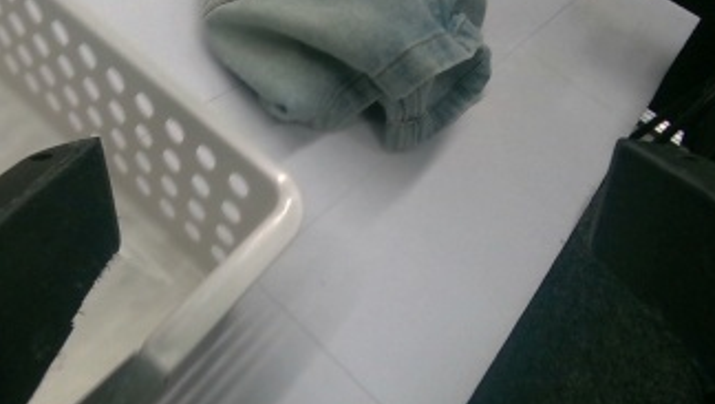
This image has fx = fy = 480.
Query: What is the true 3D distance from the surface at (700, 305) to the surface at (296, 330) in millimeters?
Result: roughly 161 millimetres
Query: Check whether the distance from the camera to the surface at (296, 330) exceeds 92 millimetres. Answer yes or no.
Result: Yes
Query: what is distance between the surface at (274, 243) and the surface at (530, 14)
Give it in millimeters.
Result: approx 392 millimetres
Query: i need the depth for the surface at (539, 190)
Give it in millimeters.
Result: The camera is 308 millimetres from the surface at (539, 190).
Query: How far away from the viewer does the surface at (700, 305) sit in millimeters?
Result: Around 73 millimetres.
